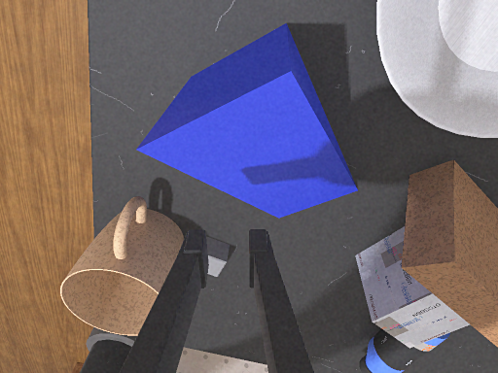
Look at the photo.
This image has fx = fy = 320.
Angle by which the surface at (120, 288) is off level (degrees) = 85
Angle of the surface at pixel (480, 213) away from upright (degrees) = 24
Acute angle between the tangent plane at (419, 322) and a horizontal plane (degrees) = 0
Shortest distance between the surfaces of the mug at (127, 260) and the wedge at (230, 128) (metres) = 0.087
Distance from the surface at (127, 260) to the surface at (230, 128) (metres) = 0.174
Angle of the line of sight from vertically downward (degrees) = 35
